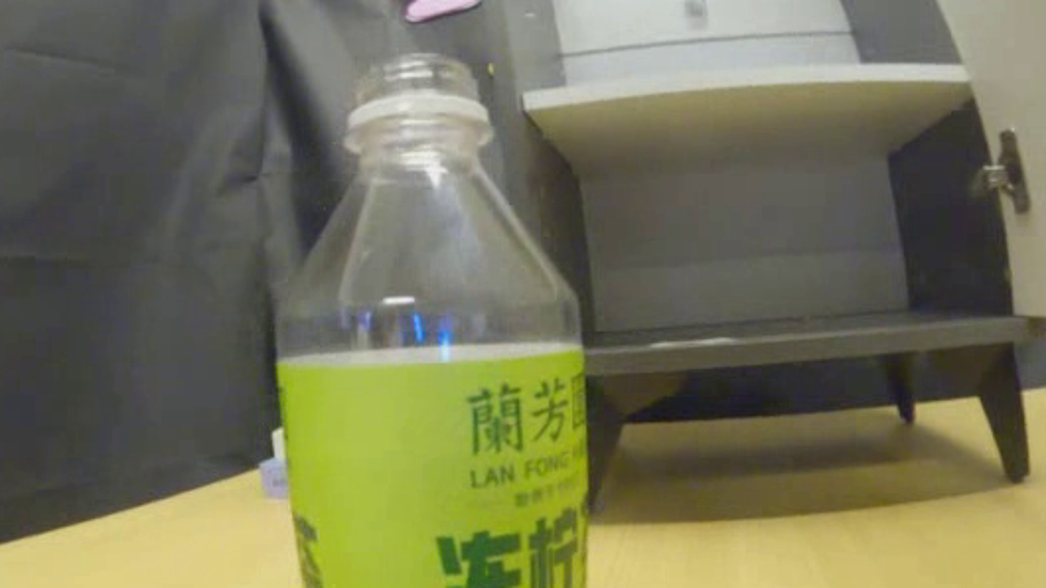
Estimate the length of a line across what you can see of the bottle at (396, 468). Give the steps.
Real size ≈ 5.5 cm
Opposite edges: (285, 468), (587, 468)
Apparent size = 587 - 285 = 302 px
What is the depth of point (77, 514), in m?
0.753
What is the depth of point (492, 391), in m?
0.101
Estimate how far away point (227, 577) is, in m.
0.332
